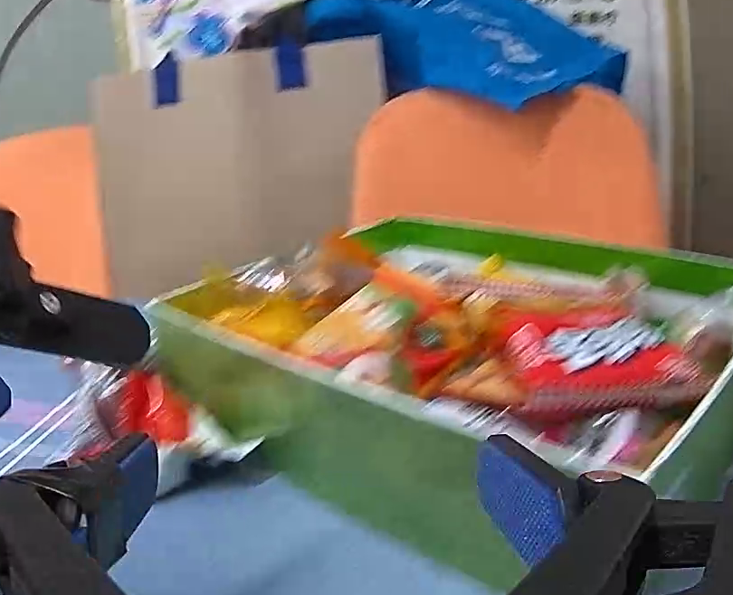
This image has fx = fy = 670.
40 centimeters — is the surface at (697, 142) closer than that to the camera?
no

the depth at the surface at (235, 342)?
29 centimeters

If you measured straight from the surface at (398, 211) to the surface at (697, 142) with a ruler, what would you get?
55 centimeters

What's the depth of the surface at (295, 344) in this frame?
29 centimeters

What's the range from the camera to the surface at (469, 53)?
71 centimeters

